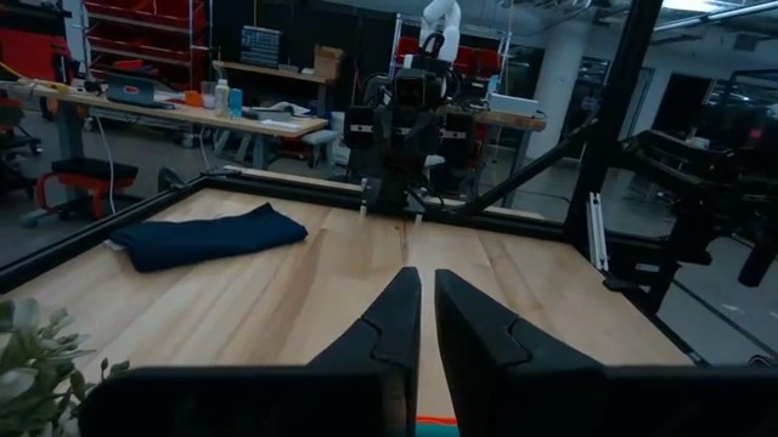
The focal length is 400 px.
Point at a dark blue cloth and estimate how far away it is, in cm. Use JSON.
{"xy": [165, 244], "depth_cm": 47.6}
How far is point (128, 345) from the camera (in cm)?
34.0
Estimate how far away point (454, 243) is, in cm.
68.8
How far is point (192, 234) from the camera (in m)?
0.520
